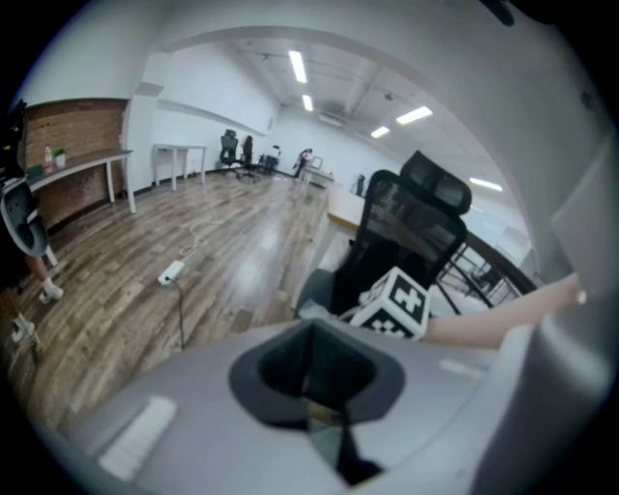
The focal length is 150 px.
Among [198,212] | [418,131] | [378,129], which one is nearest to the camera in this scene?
[198,212]

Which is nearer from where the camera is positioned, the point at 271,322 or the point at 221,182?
the point at 271,322

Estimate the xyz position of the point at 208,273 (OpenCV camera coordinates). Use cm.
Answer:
(-77.3, 19.0, 95.7)

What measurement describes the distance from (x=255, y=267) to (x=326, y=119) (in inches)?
236.31

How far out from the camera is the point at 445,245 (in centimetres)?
50.0

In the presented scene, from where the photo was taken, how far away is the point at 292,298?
3.482ft

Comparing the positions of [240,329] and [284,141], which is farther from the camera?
[284,141]

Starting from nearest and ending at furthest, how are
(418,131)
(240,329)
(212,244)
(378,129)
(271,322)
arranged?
(240,329) < (271,322) < (212,244) < (418,131) < (378,129)

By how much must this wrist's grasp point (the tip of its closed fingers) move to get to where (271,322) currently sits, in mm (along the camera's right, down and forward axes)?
(-259, 422, 739)

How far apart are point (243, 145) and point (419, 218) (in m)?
3.849

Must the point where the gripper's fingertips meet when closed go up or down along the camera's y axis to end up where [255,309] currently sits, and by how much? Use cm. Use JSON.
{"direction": "down", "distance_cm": 35.5}

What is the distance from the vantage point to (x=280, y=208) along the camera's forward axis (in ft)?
8.039

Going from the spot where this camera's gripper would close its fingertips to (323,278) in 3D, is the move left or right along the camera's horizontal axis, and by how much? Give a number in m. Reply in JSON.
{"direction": "right", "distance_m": 0.030}

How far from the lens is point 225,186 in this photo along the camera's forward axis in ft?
8.312

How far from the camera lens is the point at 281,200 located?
2813mm

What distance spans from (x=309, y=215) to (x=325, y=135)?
13.773 ft

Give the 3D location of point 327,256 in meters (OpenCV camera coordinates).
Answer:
(0.199, 0.104, 1.719)

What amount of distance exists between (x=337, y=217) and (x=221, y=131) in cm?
401.1

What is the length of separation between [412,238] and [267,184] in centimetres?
378.2

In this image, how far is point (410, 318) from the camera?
126 mm

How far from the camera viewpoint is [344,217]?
0.616 meters

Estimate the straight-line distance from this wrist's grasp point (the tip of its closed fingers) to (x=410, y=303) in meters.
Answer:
0.110

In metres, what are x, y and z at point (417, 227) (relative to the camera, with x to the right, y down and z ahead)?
(0.431, -0.083, 0.508)

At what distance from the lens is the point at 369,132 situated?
430.5 centimetres

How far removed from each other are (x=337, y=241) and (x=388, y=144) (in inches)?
199.55

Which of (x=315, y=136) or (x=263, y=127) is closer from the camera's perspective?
(x=263, y=127)

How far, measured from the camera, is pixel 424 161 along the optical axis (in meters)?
0.431
